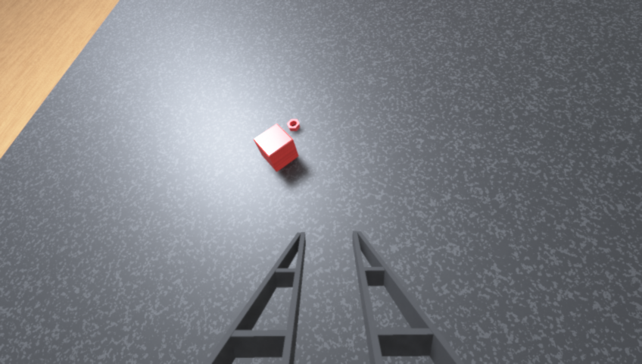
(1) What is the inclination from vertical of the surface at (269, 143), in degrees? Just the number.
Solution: 90
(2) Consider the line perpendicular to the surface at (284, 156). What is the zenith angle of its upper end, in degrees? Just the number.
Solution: 90
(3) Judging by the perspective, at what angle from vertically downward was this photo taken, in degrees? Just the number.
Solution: 31
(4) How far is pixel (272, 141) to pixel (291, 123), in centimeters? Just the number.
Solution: 4
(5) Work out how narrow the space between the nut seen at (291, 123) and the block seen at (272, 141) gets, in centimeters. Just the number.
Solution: 1
